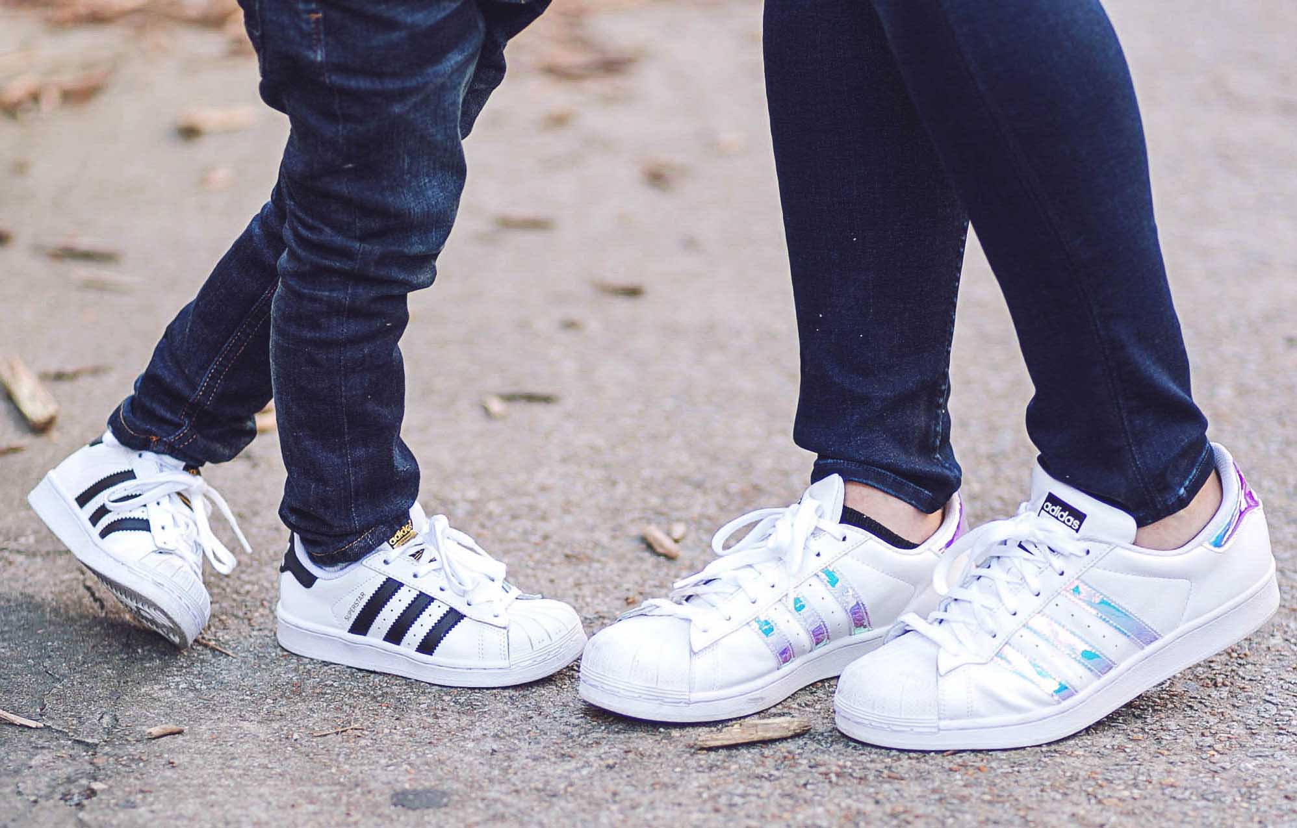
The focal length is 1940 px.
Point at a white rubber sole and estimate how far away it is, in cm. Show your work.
Position in the image: (1091, 696)
Edges: (858, 739), (1278, 606)
Apparent size = √((1278 − 858)² + (739 − 606)²) = 441 px
True size ≈ 24.0 cm
Distance from the camera = focal length × true size / apparent size = 1940 × 24.0 / 441 = 105.6 cm
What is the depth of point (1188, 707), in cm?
109.5
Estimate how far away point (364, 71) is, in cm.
98.7
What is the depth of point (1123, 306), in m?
0.99
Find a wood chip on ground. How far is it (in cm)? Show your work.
Position in the image: (754, 732)
Edges: (694, 743), (809, 723)
Apparent size = √((809 − 694)² + (743 − 723)²) = 117 px
True size ≈ 6.5 cm
Distance from the camera = focal length × true size / apparent size = 1940 × 6.5 / 117 = 107.8 cm
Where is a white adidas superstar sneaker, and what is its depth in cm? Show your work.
Position in the image: (1060, 621)
Edges: (838, 714), (1266, 536)
Apparent size = √((1266 − 838)² + (714 − 536)²) = 464 px
True size ≈ 25.2 cm
Distance from the camera = focal length × true size / apparent size = 1940 × 25.2 / 464 = 105.4 cm
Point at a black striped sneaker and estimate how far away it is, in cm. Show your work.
Position in the image: (425, 613)
Edges: (281, 589), (584, 636)
Apparent size = √((584 − 281)² + (636 − 589)²) = 307 px
True size ≈ 18.2 cm
Distance from the camera = focal length × true size / apparent size = 1940 × 18.2 / 307 = 115.0 cm
